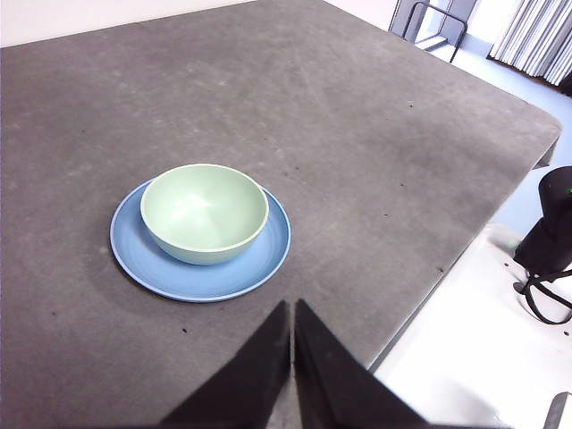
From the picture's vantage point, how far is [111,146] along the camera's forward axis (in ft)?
1.891

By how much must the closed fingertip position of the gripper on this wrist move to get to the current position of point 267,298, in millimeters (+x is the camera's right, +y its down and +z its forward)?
(-29, 63, 324)

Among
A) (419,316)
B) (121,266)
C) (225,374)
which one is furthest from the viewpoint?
(419,316)

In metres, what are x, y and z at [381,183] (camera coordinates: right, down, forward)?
(0.137, -0.048, 0.628)

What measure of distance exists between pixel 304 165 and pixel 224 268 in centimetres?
23.4

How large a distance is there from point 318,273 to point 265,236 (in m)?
0.079

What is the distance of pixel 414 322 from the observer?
1.515 feet

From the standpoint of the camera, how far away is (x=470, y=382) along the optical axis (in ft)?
1.387

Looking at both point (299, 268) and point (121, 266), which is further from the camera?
point (299, 268)

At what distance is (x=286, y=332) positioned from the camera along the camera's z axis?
102mm

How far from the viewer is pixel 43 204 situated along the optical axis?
484 mm

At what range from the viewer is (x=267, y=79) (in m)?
0.791

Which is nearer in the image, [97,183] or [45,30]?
[97,183]

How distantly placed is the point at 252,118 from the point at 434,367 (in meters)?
0.470

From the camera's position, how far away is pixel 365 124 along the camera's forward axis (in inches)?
29.13

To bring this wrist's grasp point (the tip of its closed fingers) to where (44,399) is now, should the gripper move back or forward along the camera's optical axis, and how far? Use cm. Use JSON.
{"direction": "forward", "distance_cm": 21.6}

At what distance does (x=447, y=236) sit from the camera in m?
0.570

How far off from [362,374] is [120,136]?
0.597 m

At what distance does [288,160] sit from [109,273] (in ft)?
1.003

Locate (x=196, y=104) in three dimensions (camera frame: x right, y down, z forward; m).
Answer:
(-0.164, -0.188, 0.690)

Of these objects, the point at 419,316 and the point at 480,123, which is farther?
the point at 480,123

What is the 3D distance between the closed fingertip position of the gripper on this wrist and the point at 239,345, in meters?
0.302

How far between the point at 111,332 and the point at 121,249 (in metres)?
0.095

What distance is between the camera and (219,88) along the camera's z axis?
0.738 meters

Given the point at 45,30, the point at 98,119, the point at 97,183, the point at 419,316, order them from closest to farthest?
the point at 419,316, the point at 97,183, the point at 98,119, the point at 45,30

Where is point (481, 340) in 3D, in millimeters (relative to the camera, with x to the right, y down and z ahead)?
(212, 141, 460)

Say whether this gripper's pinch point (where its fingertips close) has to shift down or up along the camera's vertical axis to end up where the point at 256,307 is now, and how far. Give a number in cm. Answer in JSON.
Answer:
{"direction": "down", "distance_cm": 7.1}
